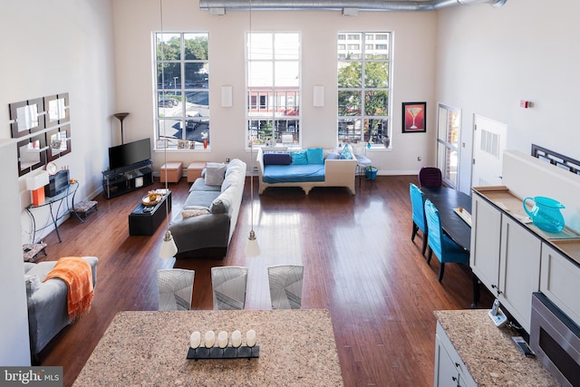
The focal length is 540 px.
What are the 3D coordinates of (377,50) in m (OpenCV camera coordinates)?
(2.31, -3.78, 14.26)

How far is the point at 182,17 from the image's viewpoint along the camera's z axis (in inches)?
538

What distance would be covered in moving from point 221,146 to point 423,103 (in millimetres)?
5483

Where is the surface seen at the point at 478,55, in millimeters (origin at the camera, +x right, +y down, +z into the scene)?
(3919, -2857, 11195)

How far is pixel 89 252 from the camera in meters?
9.18

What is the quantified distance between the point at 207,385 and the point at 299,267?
2172 millimetres

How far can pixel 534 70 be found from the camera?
343 inches

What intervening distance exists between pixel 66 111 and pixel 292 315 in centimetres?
765

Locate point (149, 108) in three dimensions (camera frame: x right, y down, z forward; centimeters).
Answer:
(-367, -222, 1404)

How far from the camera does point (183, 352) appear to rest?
4.34 metres

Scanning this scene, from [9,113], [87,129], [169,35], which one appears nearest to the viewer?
[9,113]

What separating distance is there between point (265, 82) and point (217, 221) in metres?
6.65

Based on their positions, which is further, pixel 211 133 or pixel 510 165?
pixel 211 133

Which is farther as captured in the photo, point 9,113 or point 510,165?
point 9,113

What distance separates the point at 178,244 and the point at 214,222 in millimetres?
683

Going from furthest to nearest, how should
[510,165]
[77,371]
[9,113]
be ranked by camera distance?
[9,113]
[77,371]
[510,165]

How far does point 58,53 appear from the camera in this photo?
1025cm

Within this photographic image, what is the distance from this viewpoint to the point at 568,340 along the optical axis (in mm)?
3131

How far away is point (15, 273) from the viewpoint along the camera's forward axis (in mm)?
5113

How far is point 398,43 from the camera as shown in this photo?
46.0ft

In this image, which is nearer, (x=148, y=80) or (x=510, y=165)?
(x=510, y=165)

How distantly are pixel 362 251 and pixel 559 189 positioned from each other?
5686 mm

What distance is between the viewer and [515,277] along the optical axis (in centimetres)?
386
